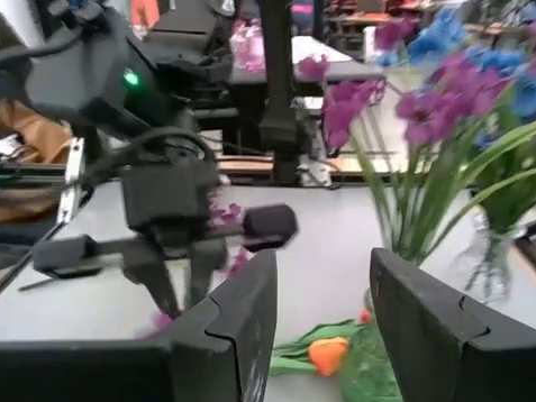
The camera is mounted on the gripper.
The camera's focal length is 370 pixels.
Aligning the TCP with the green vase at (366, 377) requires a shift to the right.
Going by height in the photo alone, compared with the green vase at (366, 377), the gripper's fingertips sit higher.
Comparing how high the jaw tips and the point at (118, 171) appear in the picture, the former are lower.
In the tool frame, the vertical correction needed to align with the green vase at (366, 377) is 18.6 centimeters down.
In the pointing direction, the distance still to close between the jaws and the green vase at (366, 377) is 13.4 centimeters.
